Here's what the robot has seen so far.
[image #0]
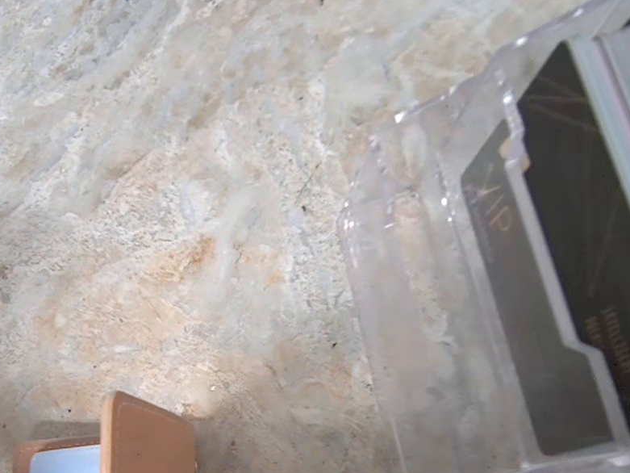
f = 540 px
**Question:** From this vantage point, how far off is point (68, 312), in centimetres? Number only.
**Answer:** 23.6

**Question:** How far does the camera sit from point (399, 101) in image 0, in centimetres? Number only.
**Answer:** 23.8

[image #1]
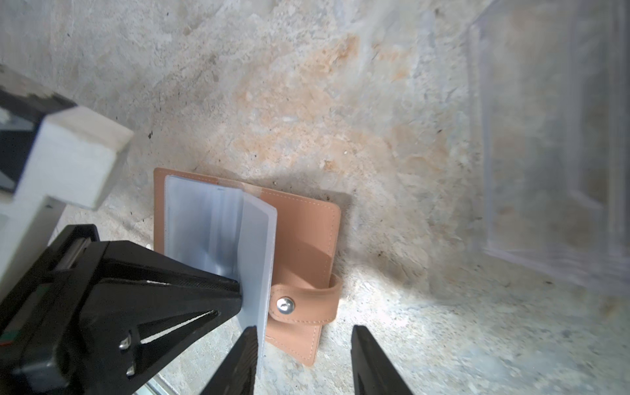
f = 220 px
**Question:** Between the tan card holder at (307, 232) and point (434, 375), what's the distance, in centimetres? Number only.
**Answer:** 11.0

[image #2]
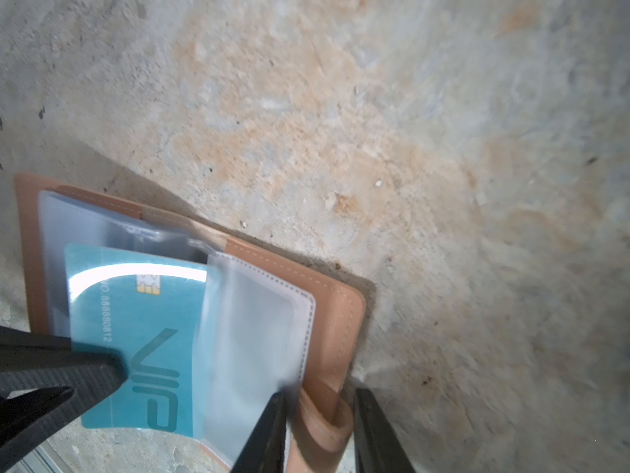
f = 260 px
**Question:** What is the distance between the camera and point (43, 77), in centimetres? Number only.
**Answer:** 15.0

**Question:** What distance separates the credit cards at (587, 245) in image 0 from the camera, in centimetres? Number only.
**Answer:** 14.1

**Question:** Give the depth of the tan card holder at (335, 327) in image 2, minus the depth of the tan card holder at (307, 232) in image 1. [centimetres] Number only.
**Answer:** -5.1

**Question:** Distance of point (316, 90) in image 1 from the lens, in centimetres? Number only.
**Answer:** 14.1

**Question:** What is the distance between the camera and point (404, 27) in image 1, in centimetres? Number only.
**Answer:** 11.9

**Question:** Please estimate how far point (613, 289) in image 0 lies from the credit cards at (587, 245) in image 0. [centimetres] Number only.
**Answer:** 1.2

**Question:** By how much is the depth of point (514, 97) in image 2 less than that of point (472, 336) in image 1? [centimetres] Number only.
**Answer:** 5.3

